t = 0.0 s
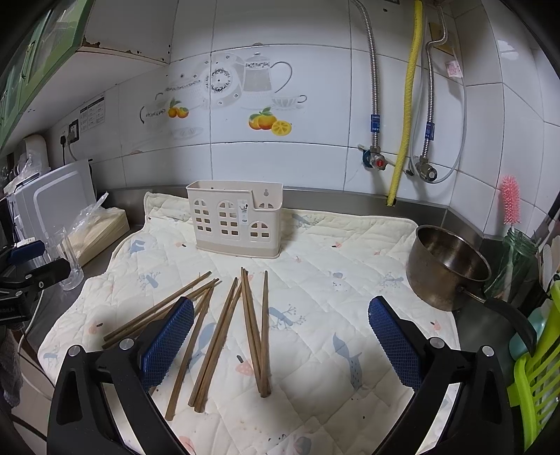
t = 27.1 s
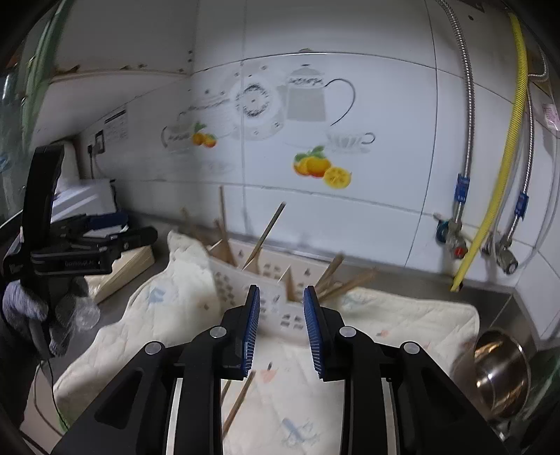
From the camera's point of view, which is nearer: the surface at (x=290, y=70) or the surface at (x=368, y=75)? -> the surface at (x=368, y=75)
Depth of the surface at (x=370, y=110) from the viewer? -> 0.265 m
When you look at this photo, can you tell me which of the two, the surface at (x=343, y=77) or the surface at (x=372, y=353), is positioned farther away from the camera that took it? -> the surface at (x=343, y=77)
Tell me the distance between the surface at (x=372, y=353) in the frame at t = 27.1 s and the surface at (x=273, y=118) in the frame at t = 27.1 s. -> 0.361 m
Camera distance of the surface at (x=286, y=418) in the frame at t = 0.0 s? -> 0.171 m
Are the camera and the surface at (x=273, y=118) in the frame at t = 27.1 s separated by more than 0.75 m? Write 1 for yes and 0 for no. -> 0
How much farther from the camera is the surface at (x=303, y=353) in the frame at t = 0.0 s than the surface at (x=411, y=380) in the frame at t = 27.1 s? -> 0.204 m
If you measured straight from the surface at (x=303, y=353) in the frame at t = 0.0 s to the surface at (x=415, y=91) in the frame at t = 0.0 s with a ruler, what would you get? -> 0.568 m
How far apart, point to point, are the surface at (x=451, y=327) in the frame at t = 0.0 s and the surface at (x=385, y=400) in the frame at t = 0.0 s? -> 0.190 m
